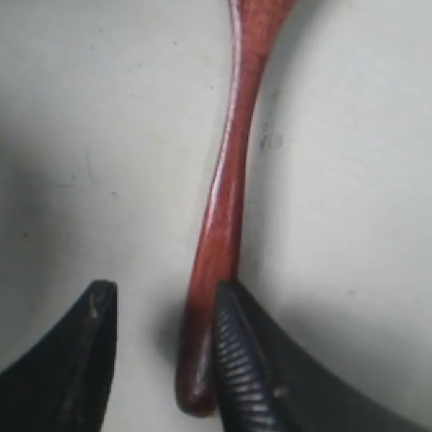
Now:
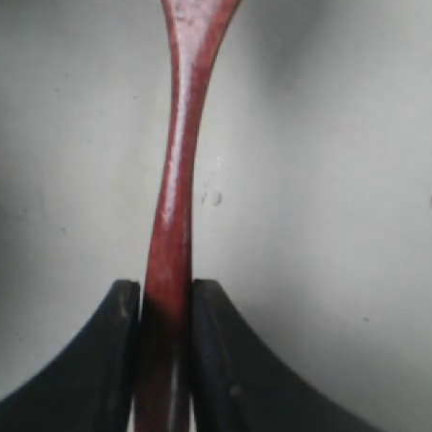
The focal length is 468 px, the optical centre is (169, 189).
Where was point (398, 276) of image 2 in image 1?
out of view
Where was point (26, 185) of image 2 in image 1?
[71, 149]
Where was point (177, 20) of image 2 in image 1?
moved
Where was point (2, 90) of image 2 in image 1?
[38, 55]
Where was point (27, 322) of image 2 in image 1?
hidden
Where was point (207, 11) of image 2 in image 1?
moved
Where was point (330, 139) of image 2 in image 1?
[405, 57]
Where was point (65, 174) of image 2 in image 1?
[109, 134]
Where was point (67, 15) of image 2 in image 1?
out of view
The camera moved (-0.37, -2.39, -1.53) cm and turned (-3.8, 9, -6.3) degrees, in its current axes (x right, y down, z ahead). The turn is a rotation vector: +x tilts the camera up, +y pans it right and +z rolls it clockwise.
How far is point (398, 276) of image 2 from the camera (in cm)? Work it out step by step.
Same point in image 1: out of view, so can't triangulate
Depth by eye ≈ 16.4 cm
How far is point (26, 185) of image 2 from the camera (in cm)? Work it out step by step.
Same point in image 1: (71, 149)
Lens distortion: small
With the camera's turn undone = (71, 149) rotated by (3.8, -9, 6.3) degrees = (-3, 100)
Disparity in y = 100 - 185 = -85 px
Pixels from centre = 100 - 189 = -89 px
Depth = (focal length · move down - pixels from centre · move ahead) / disparity = (468 · (-2.39) - (-89) · (-1.53)) / (-85) = (-1118.52 - 136.17) / (-85) = -1254.69 / (-85) = 14.8 cm
